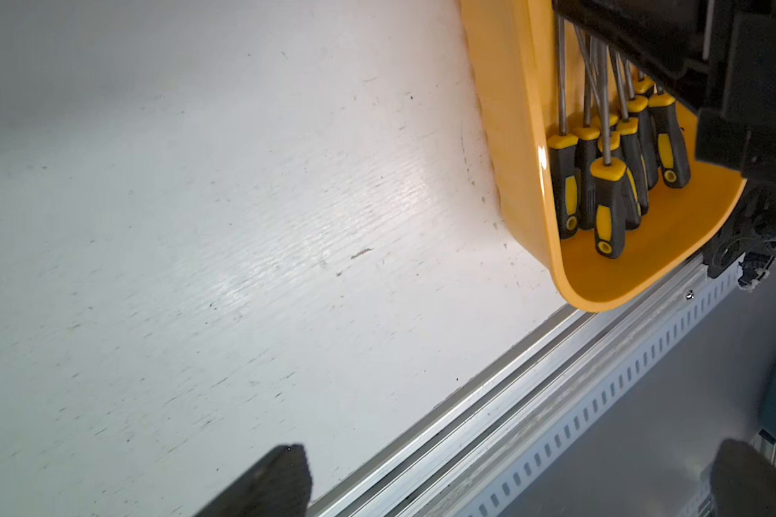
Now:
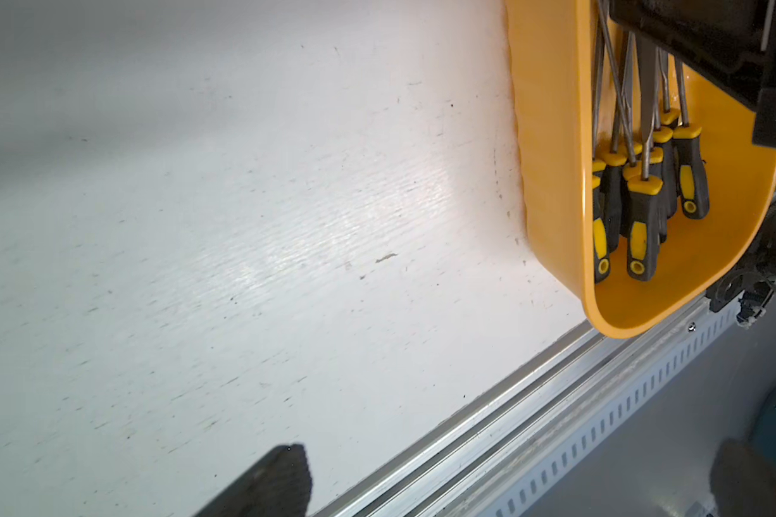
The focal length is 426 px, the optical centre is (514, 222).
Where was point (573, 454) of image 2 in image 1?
[576, 426]
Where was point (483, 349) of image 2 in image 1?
[472, 333]
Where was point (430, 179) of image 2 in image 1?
[397, 172]
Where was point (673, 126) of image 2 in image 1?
[648, 94]
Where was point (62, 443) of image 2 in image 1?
[67, 450]
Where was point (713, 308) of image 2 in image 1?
[711, 274]
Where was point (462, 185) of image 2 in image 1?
[431, 175]
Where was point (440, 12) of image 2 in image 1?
[388, 5]
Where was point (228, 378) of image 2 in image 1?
[217, 379]
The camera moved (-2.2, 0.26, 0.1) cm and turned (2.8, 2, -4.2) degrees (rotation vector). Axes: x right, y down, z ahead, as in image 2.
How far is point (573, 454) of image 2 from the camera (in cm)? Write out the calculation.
Match in image 1: (576, 426)
Lens distortion: small, but non-square pixels can throw off triangulation
Depth ≈ 36.2 cm
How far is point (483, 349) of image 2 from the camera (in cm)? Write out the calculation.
Match in image 1: (472, 333)
Lens distortion: small, but non-square pixels can throw off triangulation
Depth ≈ 26.2 cm
